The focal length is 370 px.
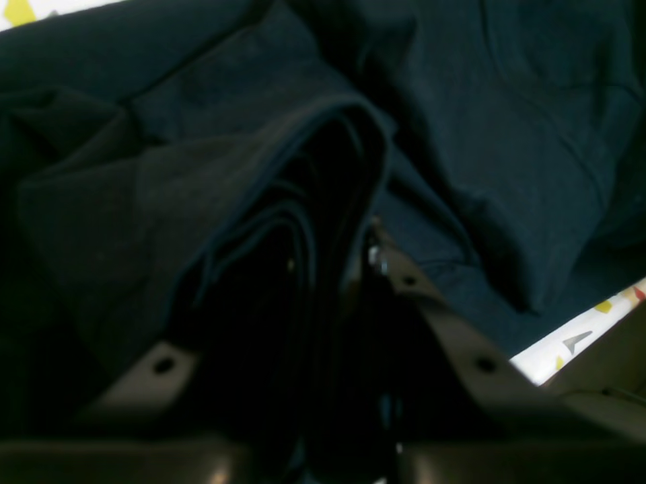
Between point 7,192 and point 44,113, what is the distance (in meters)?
0.026

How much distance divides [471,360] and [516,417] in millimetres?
12

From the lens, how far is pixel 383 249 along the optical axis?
97mm

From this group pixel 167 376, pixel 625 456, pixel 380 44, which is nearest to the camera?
pixel 625 456

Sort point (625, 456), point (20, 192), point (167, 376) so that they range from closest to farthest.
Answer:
point (625, 456)
point (167, 376)
point (20, 192)

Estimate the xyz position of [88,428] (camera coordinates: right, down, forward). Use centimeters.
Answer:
(-3.2, 2.6, 5.0)

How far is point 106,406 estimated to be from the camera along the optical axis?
5.3cm

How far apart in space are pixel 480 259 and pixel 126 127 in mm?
164

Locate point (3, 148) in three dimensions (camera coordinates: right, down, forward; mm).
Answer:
(-92, -27, 106)

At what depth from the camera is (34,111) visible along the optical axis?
108 mm

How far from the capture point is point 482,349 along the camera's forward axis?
2.56 inches

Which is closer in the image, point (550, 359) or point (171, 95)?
point (171, 95)

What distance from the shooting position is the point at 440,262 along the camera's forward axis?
0.575 feet

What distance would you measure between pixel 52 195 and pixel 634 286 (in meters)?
0.324

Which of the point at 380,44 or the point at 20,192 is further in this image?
the point at 380,44

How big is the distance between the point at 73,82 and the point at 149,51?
25 millimetres

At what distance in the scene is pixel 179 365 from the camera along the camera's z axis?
0.062 meters

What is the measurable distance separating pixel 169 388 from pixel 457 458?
0.140ft

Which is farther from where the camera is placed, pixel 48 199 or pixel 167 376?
pixel 48 199

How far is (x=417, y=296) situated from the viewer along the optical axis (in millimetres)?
79

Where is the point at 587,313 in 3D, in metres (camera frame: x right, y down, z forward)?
(0.170, 0.046, 0.229)

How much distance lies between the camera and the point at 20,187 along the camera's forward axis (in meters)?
0.107

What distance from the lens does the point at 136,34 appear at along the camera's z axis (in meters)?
0.120
